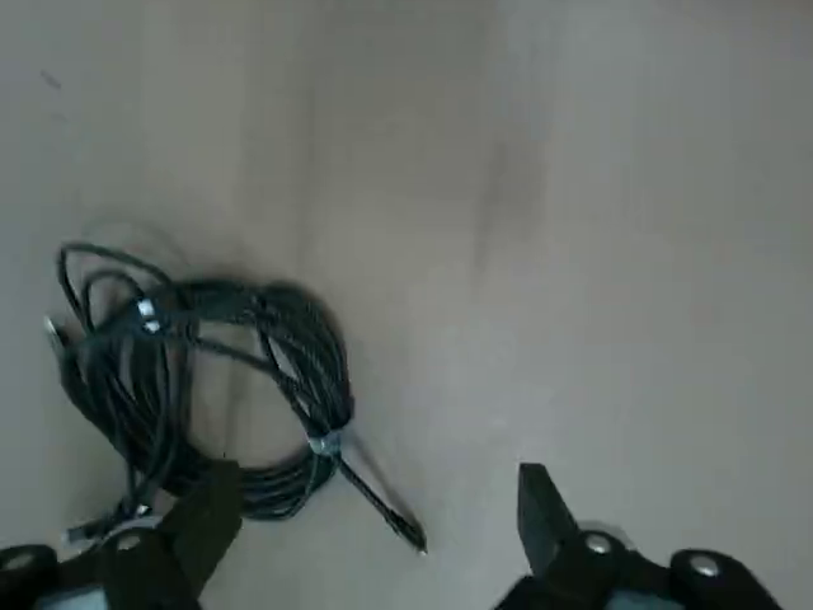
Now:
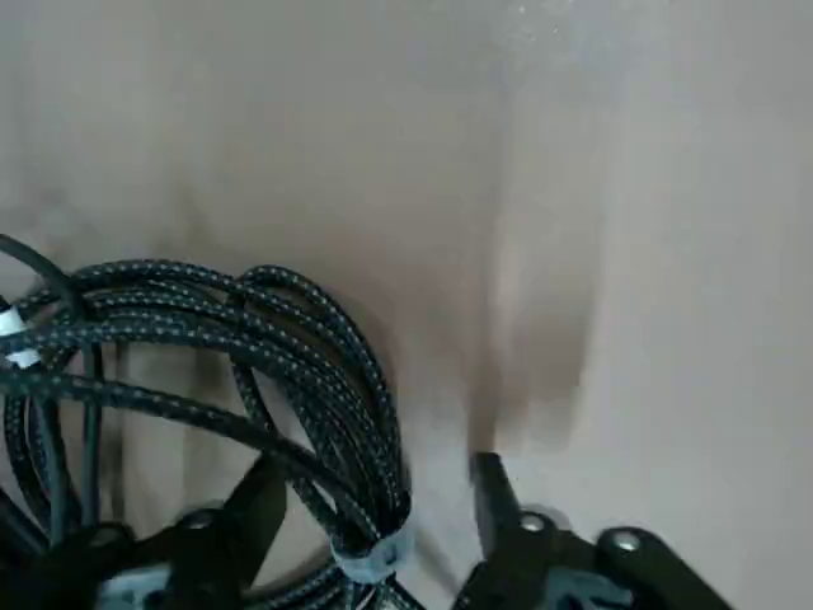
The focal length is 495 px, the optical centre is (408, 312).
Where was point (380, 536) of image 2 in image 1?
[330, 430]
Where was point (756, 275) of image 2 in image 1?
[544, 300]
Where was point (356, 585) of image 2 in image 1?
[318, 456]
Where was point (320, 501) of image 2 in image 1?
[300, 409]
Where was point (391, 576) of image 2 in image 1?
[338, 454]
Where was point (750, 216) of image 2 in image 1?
[541, 268]
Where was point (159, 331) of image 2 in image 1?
[223, 312]
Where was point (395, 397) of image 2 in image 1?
[345, 359]
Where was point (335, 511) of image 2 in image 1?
[308, 415]
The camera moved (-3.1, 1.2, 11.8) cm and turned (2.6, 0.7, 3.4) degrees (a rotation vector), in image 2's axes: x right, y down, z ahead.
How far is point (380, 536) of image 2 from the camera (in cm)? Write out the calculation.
In image 1: (330, 430)
Lens distortion: small
Corrected for the turn = (330, 430) rotated by (-2.6, -0.7, -3.4) degrees = (331, 459)
Disparity in y = 459 − 536 = -77 px
Pixels from centre = 459 − 312 = 147 px
Depth = (focal length × move down − pixels from centre × move ahead) / disparity = (495 × 1.2 − 147 × 11.8) / (-77) = (594 − 1734.6) / (-77) = -1140.6 / (-77) = 14.8 cm
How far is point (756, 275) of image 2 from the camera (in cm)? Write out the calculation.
In image 1: (544, 300)
Lens distortion: small
Corrected for the turn = (544, 300) rotated by (-2.6, -0.7, -3.4) degrees = (537, 315)
Disparity in x = 537 − 756 = -219 px
Pixels from centre = 537 − 408 = 129 px
Depth = (focal length × move right − pixels from centre × move ahead) / disparity = (495 × (-3.1) − 129 × 11.8) / (-219) = (-1534.5 − 1522.2) / (-219) = -3056.7 / (-219) = 14.0 cm
